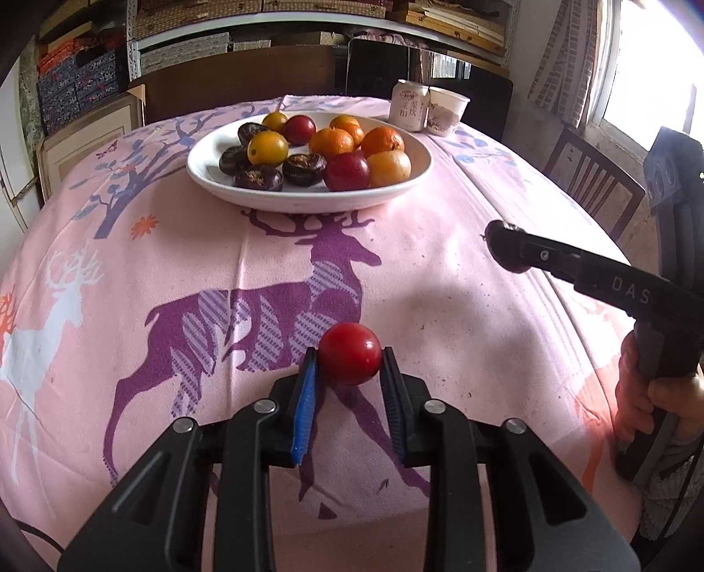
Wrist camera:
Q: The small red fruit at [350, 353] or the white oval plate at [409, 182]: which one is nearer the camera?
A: the small red fruit
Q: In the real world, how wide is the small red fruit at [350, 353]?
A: Maybe 2.7 centimeters.
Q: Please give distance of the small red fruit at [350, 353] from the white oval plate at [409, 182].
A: I get 14.8 centimeters.
